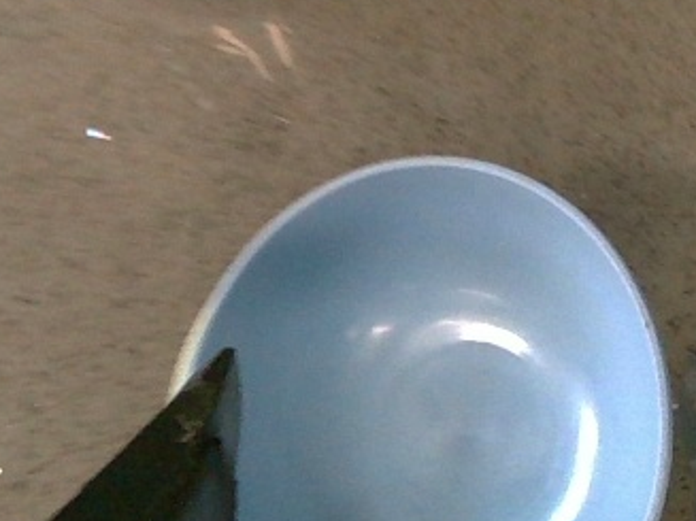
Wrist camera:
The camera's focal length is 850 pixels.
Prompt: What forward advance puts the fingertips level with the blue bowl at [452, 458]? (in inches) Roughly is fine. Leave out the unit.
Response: 4

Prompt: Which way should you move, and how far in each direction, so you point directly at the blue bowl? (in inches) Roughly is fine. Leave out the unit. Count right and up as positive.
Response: +1, -5

